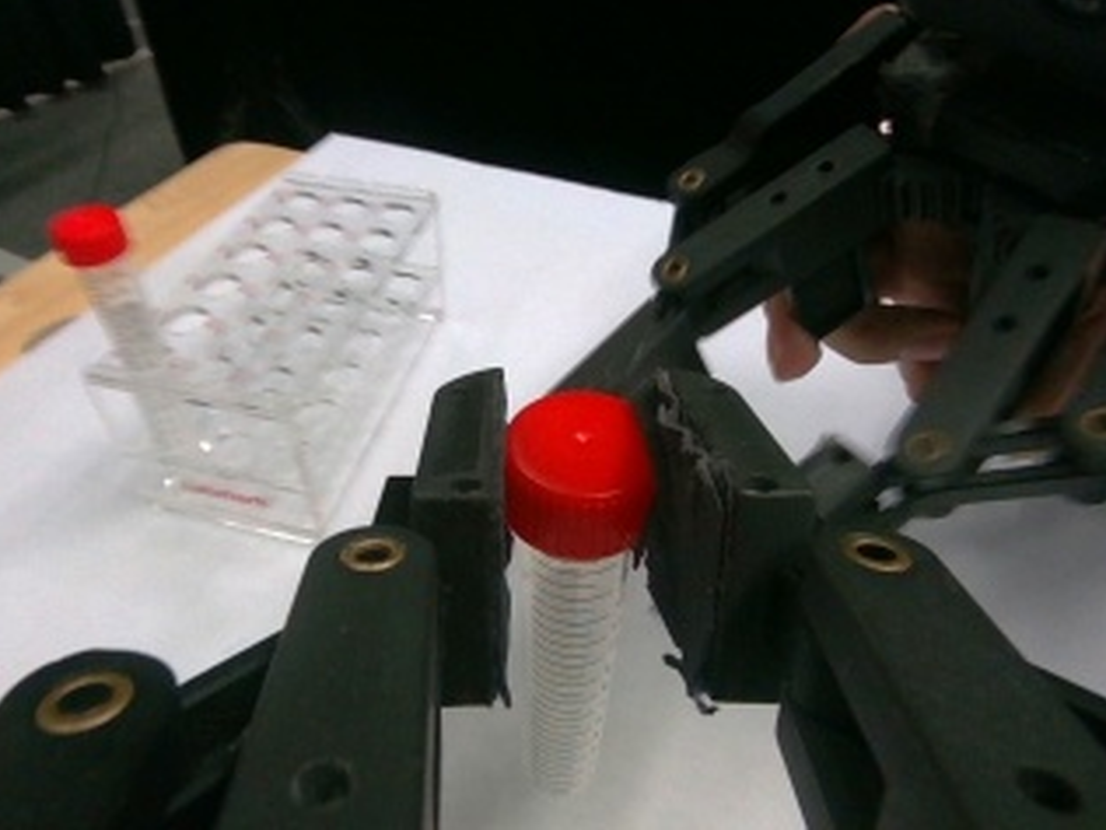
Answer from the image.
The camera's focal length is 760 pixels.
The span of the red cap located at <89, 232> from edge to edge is 19 mm.
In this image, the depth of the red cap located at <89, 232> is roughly 230 mm.
